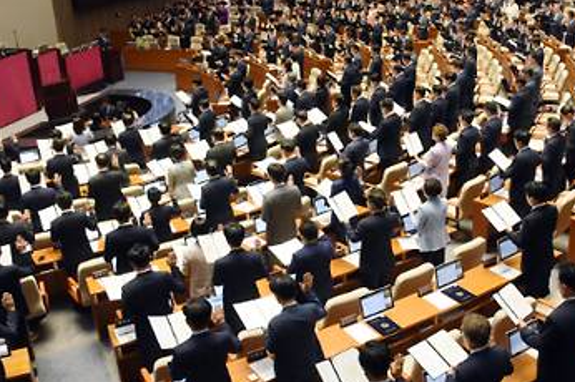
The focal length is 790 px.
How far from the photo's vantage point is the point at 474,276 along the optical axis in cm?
750

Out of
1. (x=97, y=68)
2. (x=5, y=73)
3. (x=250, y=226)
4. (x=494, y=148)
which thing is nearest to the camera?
(x=250, y=226)

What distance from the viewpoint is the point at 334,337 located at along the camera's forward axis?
665 cm

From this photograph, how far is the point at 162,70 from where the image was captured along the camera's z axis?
23.8 m

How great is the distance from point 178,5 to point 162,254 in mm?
20929

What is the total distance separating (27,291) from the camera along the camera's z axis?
8.82 meters

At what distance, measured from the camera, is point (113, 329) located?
7.71 m

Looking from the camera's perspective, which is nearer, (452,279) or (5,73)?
(452,279)

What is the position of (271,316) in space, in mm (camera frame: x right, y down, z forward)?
(-124, 1034, 6555)

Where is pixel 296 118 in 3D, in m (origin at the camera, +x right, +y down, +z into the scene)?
(0.15, -1.12, 12.29)

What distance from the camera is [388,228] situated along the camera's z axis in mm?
7813

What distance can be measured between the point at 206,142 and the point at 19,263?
3797 millimetres

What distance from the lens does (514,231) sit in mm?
8519

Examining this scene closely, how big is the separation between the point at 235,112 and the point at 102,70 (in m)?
7.40

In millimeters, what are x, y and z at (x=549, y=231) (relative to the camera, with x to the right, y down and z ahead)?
(2594, 404, 7618)

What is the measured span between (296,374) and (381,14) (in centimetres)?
1887

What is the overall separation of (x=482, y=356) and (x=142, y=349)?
3440 mm

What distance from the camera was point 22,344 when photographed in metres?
8.38

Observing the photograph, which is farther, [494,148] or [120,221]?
[494,148]

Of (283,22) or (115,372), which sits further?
(283,22)

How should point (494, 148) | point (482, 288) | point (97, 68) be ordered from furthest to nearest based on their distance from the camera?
point (97, 68), point (494, 148), point (482, 288)

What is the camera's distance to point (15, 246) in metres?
8.61

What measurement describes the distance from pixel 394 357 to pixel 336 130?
7.07 metres
